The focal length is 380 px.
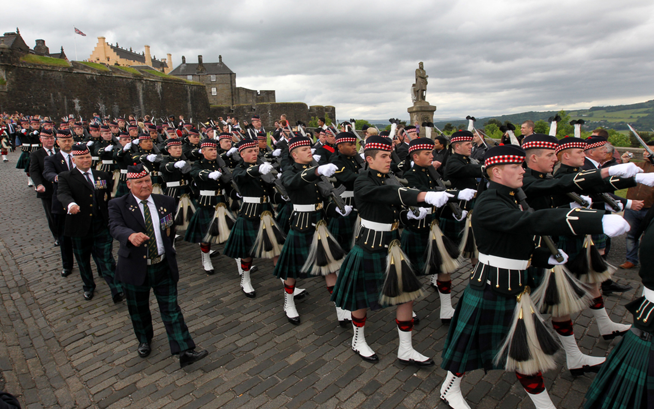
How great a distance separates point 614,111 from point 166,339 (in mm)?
20720

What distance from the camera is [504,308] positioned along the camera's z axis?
9.93 ft

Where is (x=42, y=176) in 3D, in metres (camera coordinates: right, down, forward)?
(-6.15, -0.61, 8.11)

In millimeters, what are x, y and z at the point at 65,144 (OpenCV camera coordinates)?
(-4783, -1100, 6879)

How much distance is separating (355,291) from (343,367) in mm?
860

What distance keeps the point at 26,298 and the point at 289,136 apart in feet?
20.4

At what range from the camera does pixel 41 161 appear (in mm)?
8023

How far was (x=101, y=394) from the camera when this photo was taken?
380 cm

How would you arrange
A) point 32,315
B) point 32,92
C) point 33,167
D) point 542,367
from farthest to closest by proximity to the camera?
point 32,92, point 33,167, point 32,315, point 542,367

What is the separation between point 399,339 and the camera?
13.9 ft

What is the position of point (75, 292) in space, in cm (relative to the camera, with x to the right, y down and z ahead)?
(-414, 146, 619)

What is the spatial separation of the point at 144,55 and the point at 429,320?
8914 cm

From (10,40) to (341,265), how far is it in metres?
50.7

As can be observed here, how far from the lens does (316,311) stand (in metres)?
5.37

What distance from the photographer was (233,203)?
773 centimetres

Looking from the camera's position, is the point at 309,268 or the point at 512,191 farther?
the point at 309,268

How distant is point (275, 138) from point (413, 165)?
767 cm

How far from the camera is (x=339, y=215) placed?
5801 millimetres

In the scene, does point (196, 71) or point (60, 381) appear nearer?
point (60, 381)

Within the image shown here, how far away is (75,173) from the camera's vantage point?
5820 millimetres

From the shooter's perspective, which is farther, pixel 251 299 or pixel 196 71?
pixel 196 71

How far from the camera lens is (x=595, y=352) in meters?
4.13

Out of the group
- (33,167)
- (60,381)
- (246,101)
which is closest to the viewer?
(60,381)
